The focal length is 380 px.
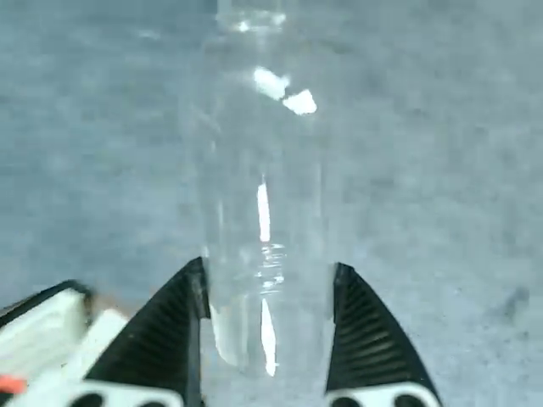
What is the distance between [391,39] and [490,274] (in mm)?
141

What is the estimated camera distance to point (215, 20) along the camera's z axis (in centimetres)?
16.8

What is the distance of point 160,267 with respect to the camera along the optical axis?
20.9cm

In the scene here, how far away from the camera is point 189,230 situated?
20.3 centimetres

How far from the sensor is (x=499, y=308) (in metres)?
0.225

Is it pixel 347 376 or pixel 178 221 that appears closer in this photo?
pixel 347 376

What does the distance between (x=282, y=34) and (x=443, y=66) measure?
75 mm

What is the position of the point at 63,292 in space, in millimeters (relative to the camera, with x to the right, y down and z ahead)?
(-119, 48, 209)

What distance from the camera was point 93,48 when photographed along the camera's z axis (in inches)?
6.72

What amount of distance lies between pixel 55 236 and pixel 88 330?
0.057 m

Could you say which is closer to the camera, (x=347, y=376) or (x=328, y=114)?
(x=347, y=376)

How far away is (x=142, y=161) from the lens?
0.620ft

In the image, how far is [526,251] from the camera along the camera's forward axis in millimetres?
213

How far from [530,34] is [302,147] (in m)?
0.115

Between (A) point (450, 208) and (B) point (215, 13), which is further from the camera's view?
(A) point (450, 208)

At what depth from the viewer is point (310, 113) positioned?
182 mm

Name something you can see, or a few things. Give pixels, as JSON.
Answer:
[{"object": "clear bottle", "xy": [264, 170]}]

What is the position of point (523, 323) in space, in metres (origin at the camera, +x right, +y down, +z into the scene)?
(0.145, 0.072, 0.230)
